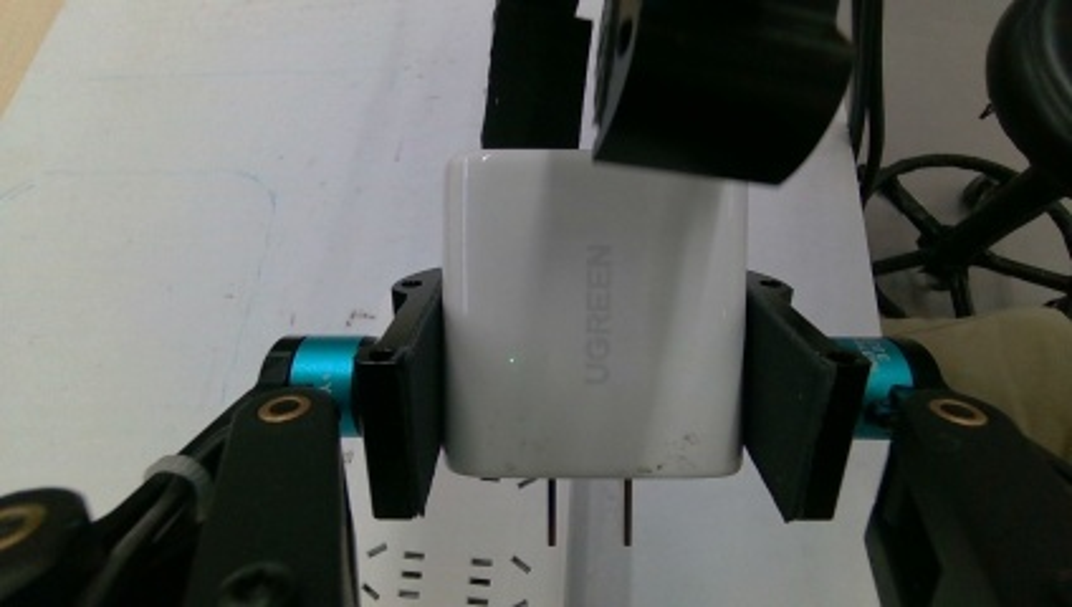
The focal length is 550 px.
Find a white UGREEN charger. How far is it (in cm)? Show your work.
Location: (592, 266)
Edge pixels: (446, 314), (744, 314)
Apparent span = 744 − 446 = 298 px
Actual span ≈ 4.1 cm
Distance from the camera = focal length × actual span ÷ apparent span = 550 × 4.1 ÷ 298 = 7.6 cm
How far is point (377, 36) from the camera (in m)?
0.33
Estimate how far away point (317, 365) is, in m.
0.07
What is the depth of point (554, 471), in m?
0.07
